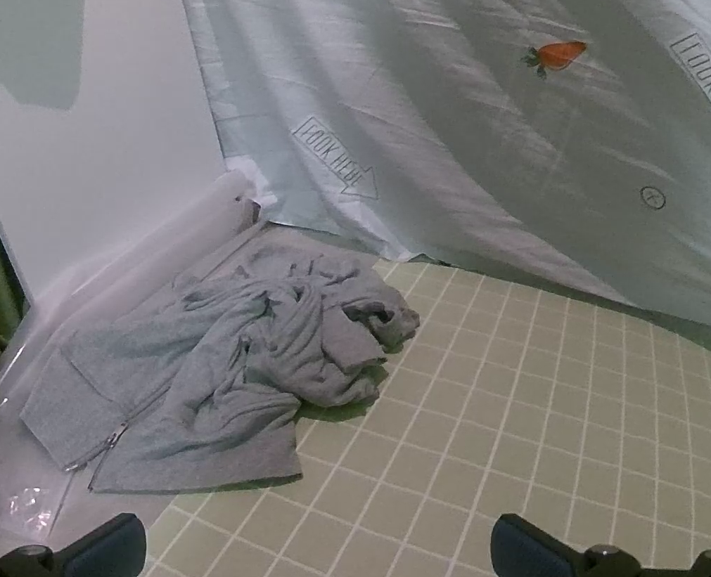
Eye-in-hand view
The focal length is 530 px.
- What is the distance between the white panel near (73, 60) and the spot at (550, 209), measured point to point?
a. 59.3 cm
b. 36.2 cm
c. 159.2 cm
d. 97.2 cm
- a
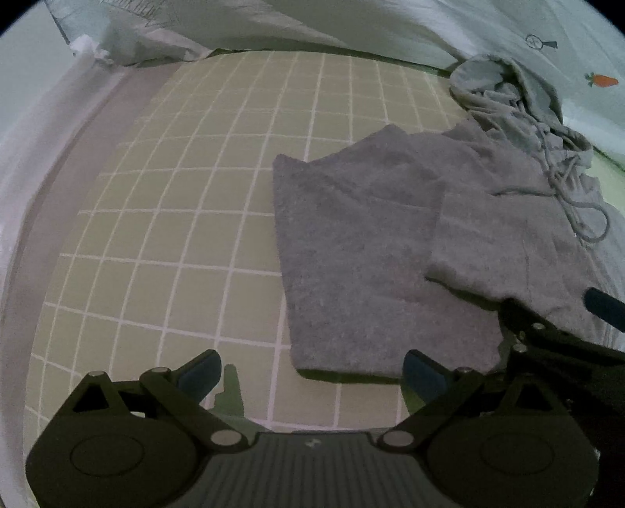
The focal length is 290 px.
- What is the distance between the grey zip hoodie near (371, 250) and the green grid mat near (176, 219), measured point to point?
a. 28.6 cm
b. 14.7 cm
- b
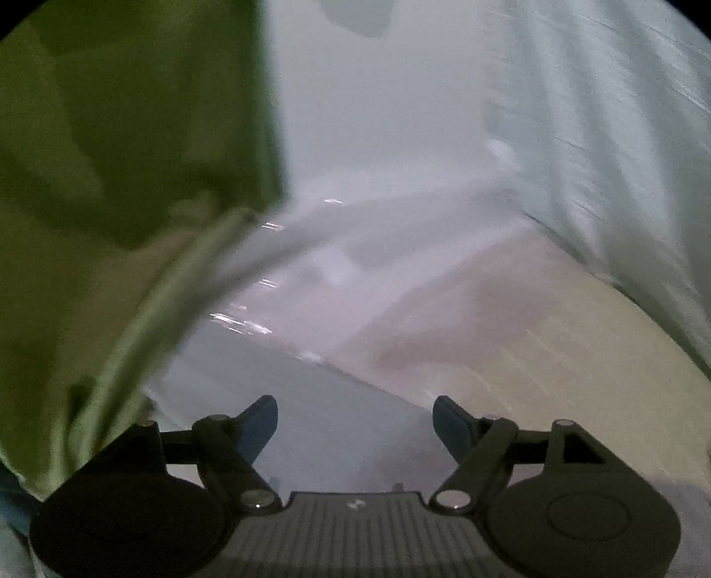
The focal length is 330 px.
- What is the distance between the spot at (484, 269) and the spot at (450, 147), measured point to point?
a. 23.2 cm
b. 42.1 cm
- a
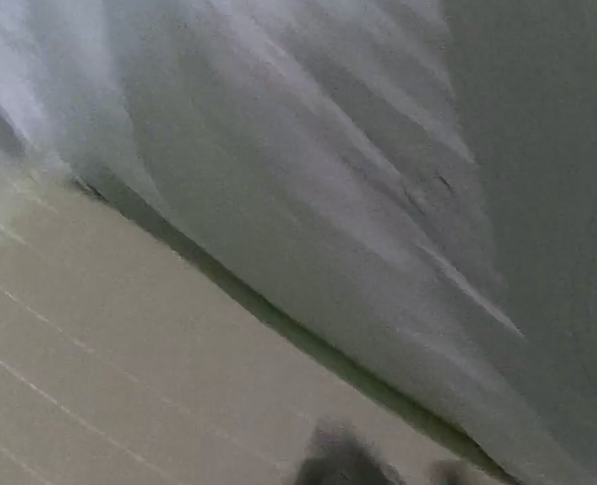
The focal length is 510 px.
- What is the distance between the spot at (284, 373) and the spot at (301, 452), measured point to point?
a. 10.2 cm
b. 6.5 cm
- b
